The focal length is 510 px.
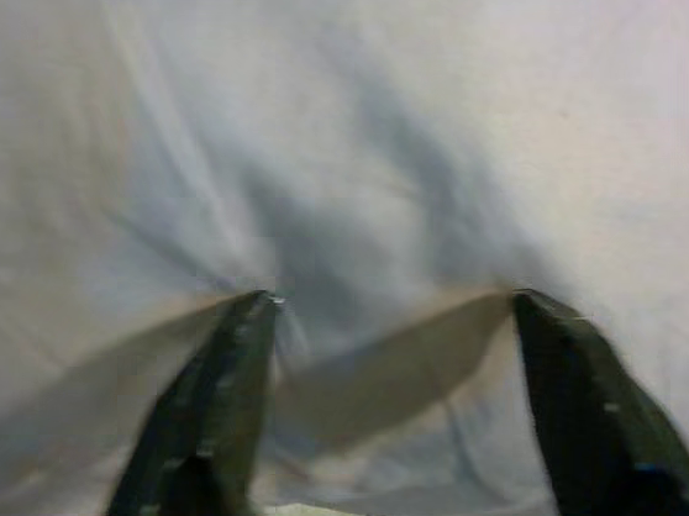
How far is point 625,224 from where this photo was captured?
104 millimetres

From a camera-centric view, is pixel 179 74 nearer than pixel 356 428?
Yes

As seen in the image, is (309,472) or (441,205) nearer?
(441,205)

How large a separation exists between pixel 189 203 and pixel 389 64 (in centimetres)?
4.4

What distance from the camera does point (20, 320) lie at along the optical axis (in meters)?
0.102

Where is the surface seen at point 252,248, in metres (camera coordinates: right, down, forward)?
(-0.018, -0.002, 0.100)

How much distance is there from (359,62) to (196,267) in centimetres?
5.0

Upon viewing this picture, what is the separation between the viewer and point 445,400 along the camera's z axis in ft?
0.385

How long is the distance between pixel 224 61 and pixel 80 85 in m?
0.025

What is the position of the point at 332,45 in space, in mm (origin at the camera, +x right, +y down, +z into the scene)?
(-2, -38, 90)

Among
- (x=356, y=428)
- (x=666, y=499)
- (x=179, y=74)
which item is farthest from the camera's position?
(x=356, y=428)

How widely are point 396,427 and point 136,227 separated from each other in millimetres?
74

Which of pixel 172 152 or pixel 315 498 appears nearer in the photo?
pixel 172 152

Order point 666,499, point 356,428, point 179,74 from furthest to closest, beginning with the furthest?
point 356,428, point 179,74, point 666,499

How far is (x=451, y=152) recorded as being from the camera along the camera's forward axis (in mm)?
96

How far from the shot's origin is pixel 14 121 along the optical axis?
0.089 meters

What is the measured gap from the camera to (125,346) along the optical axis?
4.24 inches

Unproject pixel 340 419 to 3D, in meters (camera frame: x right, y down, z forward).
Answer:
(-0.001, 0.038, 0.120)

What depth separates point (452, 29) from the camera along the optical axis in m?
0.090

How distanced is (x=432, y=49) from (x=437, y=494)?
110 millimetres

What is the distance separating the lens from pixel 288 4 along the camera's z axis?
87 millimetres

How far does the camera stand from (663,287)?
10.7 centimetres

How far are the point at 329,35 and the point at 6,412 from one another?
102mm
